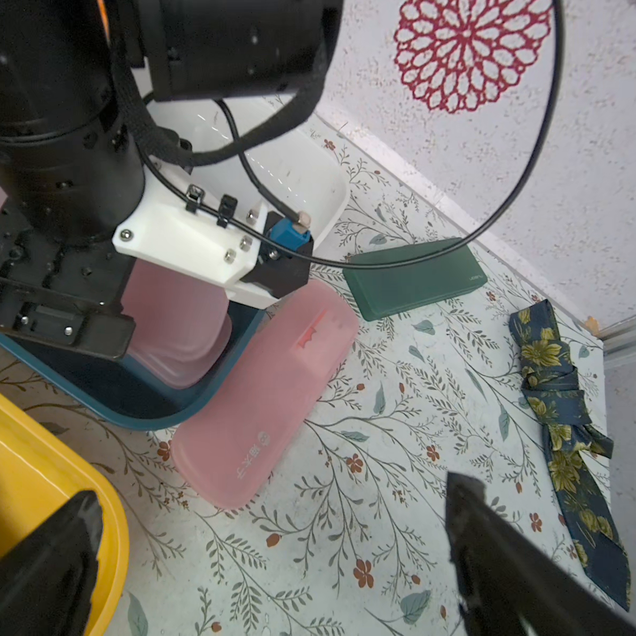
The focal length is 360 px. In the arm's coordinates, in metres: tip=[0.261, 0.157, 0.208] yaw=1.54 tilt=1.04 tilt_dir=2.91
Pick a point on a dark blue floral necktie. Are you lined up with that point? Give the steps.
Dark blue floral necktie: pixel (550, 387)
Going straight down, the gripper lands at: (185, 528)
Gap right in the image ≈ 0.388 m
Gap up in the image ≈ 0.136 m
Image right, in the arm's axes = (cos(yaw), sin(yaw)) = (cos(1.54), sin(1.54)) = (0.031, 1.000)
Image up, in the arm's axes = (-sin(yaw), cos(yaw)) = (-1.000, 0.031)
Move = gap right × image right + gap up × image up = 0.388 × (0.031, 1.000) + 0.136 × (-1.000, 0.031) = (-0.124, 0.392) m
Target = tip + move = (0.261, 0.157) + (-0.124, 0.392) = (0.137, 0.549) m
Distance to move = √((-0.124)² + 0.392²) = 0.411 m
Lined up (within 0.02 m)? 0.411 ≥ 0.02, so no
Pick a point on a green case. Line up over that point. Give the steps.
Green case: pixel (397, 290)
Going straight down, the gripper lands at: (185, 528)
Gap right in the image ≈ 0.203 m
Gap up in the image ≈ 0.221 m
Image right, in the arm's axes = (cos(yaw), sin(yaw)) = (cos(1.54), sin(1.54)) = (0.031, 1.000)
Image up, in the arm's axes = (-sin(yaw), cos(yaw)) = (-1.000, 0.031)
Move = gap right × image right + gap up × image up = 0.203 × (0.031, 1.000) + 0.221 × (-1.000, 0.031) = (-0.215, 0.210) m
Target = tip + move = (0.261, 0.157) + (-0.215, 0.210) = (0.046, 0.367) m
Distance to move = √((-0.215)² + 0.210²) = 0.301 m
Already lined up (within 0.02 m)? 0.301 ≥ 0.02, so no
